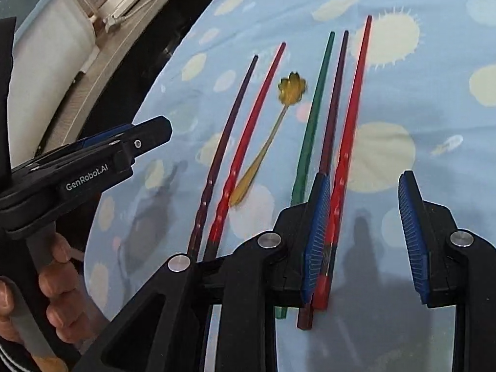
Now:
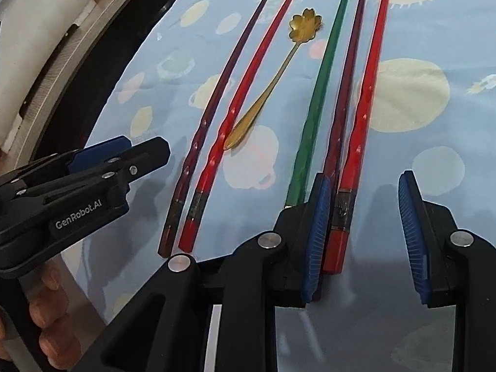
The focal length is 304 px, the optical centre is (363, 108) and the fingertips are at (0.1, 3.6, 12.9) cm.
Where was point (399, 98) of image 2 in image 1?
[373, 161]
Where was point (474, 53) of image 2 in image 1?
[440, 114]
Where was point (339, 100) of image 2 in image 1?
[322, 163]
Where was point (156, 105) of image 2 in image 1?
[166, 159]
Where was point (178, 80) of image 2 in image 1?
[184, 137]
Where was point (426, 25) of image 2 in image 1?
[399, 86]
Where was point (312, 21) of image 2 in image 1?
[297, 85]
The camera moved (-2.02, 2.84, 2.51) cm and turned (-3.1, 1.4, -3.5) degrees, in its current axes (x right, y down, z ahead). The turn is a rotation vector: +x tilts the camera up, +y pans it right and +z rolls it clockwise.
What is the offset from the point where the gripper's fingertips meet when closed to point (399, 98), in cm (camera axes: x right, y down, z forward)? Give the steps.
Same point in image 1: (373, 161)
Lens distortion: small
With the camera's turn undone = (373, 161) rotated by (3.1, -1.4, 3.5) degrees = (363, 144)
Parallax in y = 144 - 98 = 46 px
Pixels from centre = 144 - 108 = 36 px
Depth = (focal length * move down - pixels from centre * move ahead) / parallax = (304 * 2.84 - 36 * 2.51) / 46 = (863.36 - 90.36) / 46 = 773 / 46 = 16.8 cm
Right of the camera = (x - centre x) * depth / focal length = (399 - 363) * 16.8 / 304 = 2.0 cm
Down from the camera = (y - centre y) * depth / focal length = (98 - 108) * 16.8 / 304 = -0.6 cm
Offset = (right, down, depth) - fingertips = (2.0, -0.6, 16.8) - (0.1, 3.6, 12.9) = (1.9, -4.2, 3.9) cm
Would the fingertips close on that exact spot? no
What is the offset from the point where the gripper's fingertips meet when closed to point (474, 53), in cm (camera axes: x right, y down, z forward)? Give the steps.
Same point in image 1: (440, 114)
Lens distortion: too large to triangulate
Estimated depth ≈ 16.6 cm
Right of the camera ≈ 6.4 cm
Down from the camera ≈ -3.2 cm
Offset = (right, down, depth) - fingertips = (6.4, -3.2, 16.6) - (0.1, 3.6, 12.9) = (6.3, -6.8, 3.7) cm
Would the fingertips close on that exact spot? no
